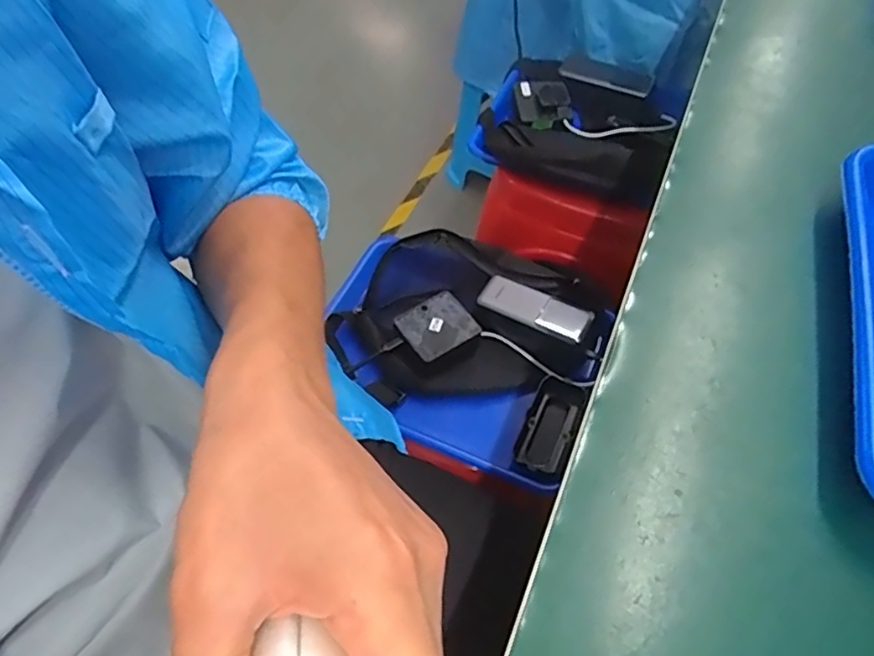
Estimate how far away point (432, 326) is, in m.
0.673
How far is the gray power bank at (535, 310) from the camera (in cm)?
68.5
